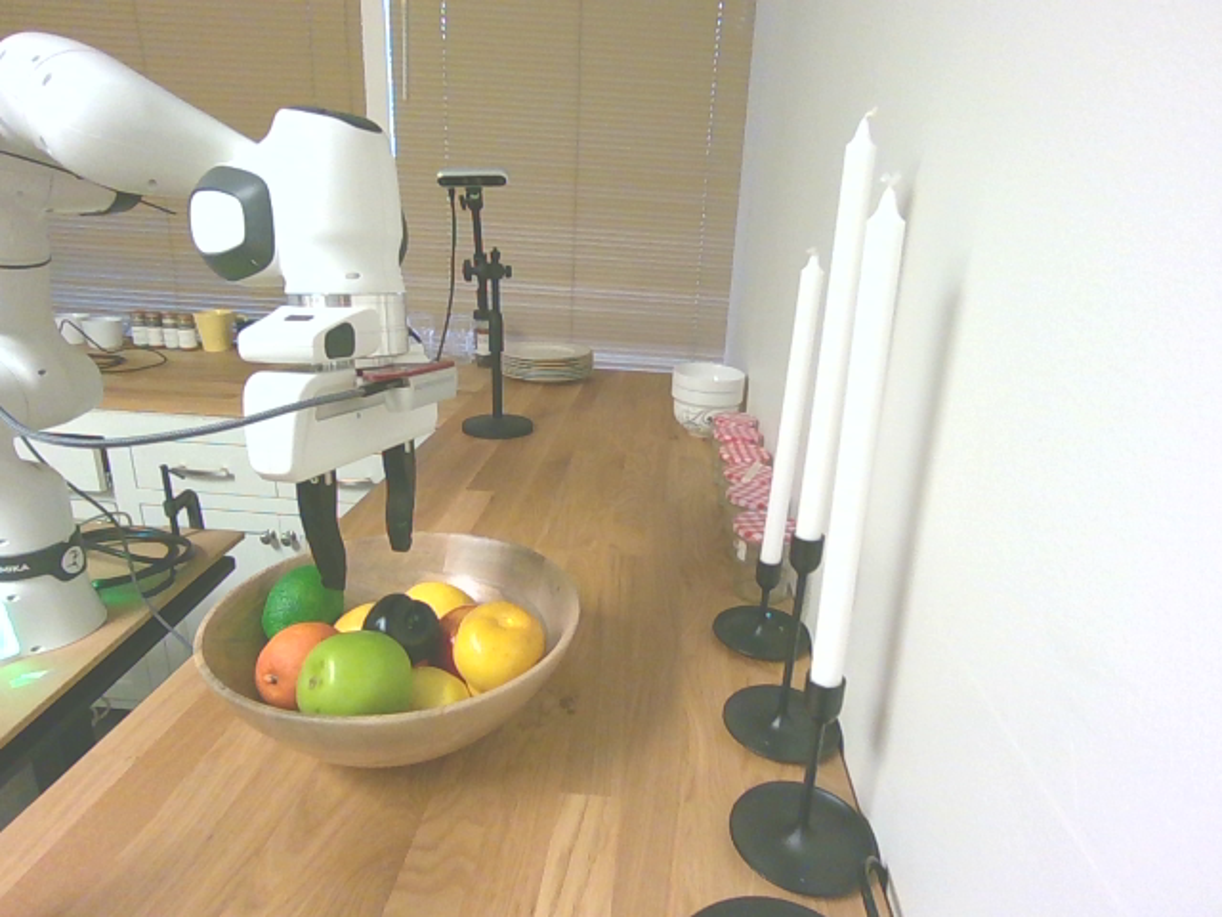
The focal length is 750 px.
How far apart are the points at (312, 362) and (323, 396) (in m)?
0.040
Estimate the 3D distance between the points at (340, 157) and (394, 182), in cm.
4.5
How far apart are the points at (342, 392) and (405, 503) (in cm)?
13.4
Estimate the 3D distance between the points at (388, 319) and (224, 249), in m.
0.129
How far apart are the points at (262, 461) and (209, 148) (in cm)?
36.6
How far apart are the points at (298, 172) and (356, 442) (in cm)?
19.2
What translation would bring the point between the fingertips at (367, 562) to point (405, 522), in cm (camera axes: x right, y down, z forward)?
2.3, -3.1, 3.2
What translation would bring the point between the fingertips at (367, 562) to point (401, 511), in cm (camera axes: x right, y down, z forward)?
2.1, -4.1, 2.7
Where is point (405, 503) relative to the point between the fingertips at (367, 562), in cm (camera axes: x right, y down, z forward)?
2.4, -4.7, 2.9
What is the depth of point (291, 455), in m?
0.500
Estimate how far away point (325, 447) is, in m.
0.533
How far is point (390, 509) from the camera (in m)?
0.651
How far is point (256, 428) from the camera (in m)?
0.502
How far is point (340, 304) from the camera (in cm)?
53.2
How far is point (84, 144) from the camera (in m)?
0.644
